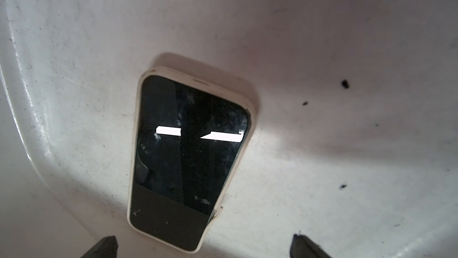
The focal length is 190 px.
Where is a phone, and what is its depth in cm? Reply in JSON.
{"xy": [192, 118], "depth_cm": 12.0}
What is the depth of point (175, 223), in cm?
16.8
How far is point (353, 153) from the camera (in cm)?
11.7
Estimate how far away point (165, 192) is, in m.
0.153
